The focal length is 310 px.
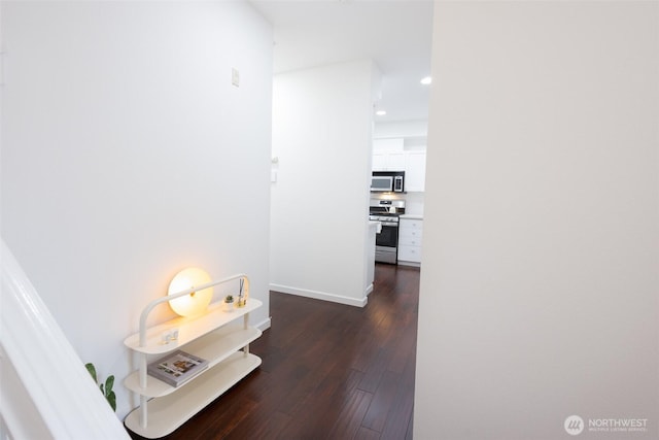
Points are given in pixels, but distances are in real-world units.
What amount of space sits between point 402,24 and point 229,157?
1900 mm

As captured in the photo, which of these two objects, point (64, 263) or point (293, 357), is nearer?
point (64, 263)

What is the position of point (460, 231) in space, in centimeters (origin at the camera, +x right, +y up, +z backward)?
(43, -4, -100)

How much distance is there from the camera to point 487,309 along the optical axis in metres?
0.99

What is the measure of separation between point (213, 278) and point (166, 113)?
3.80 feet

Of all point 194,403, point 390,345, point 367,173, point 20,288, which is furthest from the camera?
point 367,173

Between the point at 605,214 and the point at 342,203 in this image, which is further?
the point at 342,203

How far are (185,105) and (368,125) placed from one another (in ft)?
6.40

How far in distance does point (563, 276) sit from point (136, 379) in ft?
6.54

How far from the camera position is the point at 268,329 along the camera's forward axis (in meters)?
2.87

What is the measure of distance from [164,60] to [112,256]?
45.4 inches

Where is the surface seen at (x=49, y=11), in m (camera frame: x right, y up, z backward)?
(-1.19, 0.88, -1.30)

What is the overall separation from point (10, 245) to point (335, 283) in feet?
9.36

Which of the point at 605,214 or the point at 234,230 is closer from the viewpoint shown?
the point at 605,214

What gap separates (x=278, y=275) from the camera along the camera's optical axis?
3951mm

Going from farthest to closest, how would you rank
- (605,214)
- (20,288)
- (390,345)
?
1. (390,345)
2. (605,214)
3. (20,288)

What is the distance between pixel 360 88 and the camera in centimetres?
336

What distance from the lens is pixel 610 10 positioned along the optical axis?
0.82 meters

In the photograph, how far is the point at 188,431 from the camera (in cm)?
161

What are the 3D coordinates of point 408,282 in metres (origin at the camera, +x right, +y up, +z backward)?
(1.17, -0.94, -4.56)

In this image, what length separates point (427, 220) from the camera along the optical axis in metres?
1.03

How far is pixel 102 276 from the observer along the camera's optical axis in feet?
5.06

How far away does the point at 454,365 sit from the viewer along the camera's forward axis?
104cm
